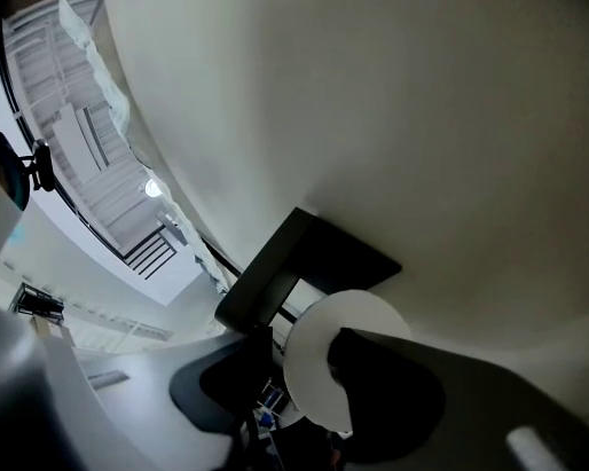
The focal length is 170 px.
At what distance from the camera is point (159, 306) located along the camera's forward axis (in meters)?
2.012

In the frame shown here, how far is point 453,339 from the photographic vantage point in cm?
13.0

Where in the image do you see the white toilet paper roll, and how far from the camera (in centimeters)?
(327, 338), 8.4 centimeters

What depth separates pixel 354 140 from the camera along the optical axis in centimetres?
7.5

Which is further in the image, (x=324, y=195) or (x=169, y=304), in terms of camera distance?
(x=169, y=304)

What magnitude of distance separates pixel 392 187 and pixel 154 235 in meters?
3.928

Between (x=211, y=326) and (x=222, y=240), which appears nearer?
(x=222, y=240)

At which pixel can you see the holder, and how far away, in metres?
[292,256], 0.123 metres

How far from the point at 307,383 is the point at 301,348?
0.021 metres

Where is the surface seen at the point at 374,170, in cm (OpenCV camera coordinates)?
(4.0, -3.4, 8.0)

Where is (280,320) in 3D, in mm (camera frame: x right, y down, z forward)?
(-79, 443, 846)

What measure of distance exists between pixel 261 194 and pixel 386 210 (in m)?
0.118

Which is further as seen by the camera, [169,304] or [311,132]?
[169,304]

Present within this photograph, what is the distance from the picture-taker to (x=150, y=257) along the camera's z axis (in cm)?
263.9

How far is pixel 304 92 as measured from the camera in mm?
71

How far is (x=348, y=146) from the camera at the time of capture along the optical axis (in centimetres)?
7.9

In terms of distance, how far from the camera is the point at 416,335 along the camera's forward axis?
178 mm

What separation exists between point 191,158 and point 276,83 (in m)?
0.196

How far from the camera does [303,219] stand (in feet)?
0.425
